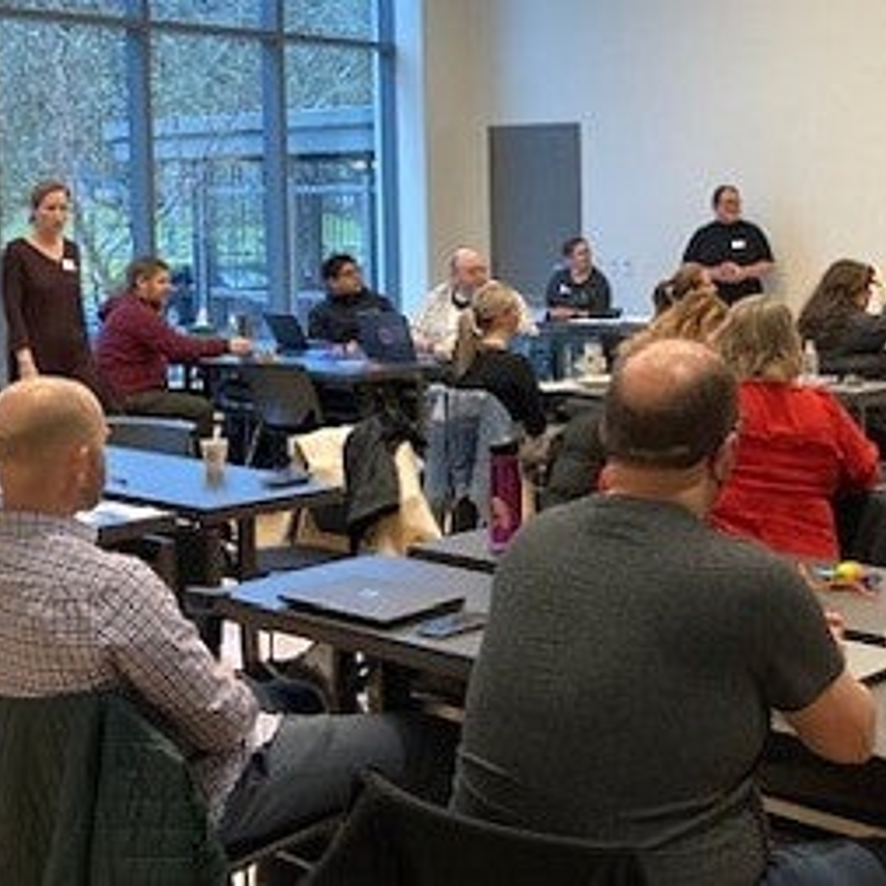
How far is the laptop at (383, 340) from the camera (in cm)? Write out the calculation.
Opposite edges: (357, 341), (413, 341)
True size across the view: about 27.2 cm
Size in pixels = 413 - 357 = 56 px
Focal length: about 1660 px
Depth = focal length * true size / size in pixels = 1660 * 27.2 / 56 = 806.3 cm
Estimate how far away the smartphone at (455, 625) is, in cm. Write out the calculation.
Opposite edges: (416, 631), (486, 615)
True size across the view: about 11.8 cm
Size in pixels = sqrt((486 - 416)^2 + (631 - 615)^2) = 72 px
Depth = focal length * true size / size in pixels = 1660 * 11.8 / 72 = 272.1 cm
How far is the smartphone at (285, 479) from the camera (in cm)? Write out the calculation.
Opposite edges: (264, 482), (310, 475)
True size across the view: about 12.8 cm
Size in pixels = sqrt((310 - 264)^2 + (482 - 475)^2) = 47 px
Depth = focal length * true size / size in pixels = 1660 * 12.8 / 47 = 452.1 cm
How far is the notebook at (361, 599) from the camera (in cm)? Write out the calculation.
Opposite edges: (281, 596), (457, 607)
True size across the view: about 30.8 cm
Size in pixels = sqrt((457 - 281)^2 + (607 - 596)^2) = 176 px
Depth = focal length * true size / size in pixels = 1660 * 30.8 / 176 = 290.5 cm
